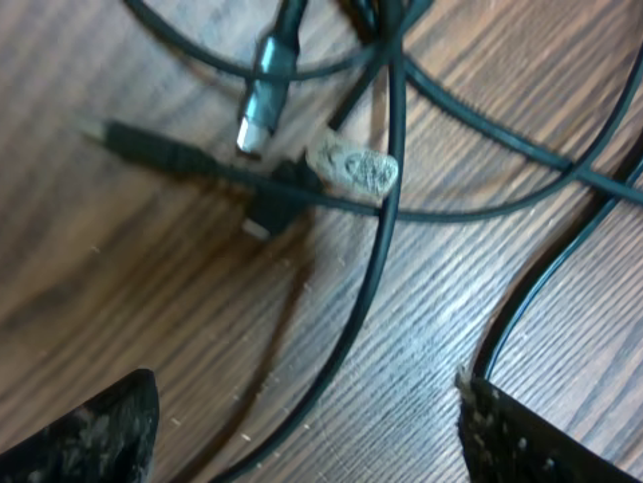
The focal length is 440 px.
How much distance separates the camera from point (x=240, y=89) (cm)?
Estimated at 12 cm.
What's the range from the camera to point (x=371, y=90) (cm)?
Its depth is about 12 cm.
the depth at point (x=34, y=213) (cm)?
The camera is 12 cm from point (x=34, y=213).
